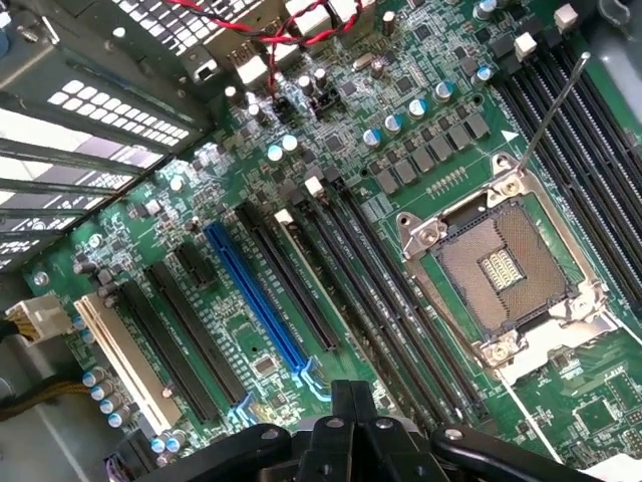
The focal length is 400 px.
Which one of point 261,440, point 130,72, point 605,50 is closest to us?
point 261,440

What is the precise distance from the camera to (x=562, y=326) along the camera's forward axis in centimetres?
19.6

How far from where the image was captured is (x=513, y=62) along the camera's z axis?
0.580 feet

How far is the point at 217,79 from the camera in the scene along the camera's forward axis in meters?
0.200

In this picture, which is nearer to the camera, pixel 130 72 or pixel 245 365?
pixel 130 72

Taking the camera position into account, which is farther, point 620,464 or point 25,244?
point 25,244

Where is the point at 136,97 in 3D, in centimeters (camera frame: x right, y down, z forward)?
(-6.9, -5.5, 14.7)

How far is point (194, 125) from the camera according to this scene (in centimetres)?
19.6

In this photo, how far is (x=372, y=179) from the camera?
207 mm

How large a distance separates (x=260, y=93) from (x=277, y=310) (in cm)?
11.7

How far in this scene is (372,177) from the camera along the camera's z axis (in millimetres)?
207

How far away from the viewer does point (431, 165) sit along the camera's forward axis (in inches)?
7.73

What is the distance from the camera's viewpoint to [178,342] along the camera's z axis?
0.737 ft

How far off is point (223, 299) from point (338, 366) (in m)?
0.074

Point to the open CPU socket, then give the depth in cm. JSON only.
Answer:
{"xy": [506, 266], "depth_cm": 20.4}

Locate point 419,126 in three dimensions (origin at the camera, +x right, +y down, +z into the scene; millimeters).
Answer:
(51, -61, 202)

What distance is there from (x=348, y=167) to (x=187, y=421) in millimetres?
172

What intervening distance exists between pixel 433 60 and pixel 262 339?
173 millimetres
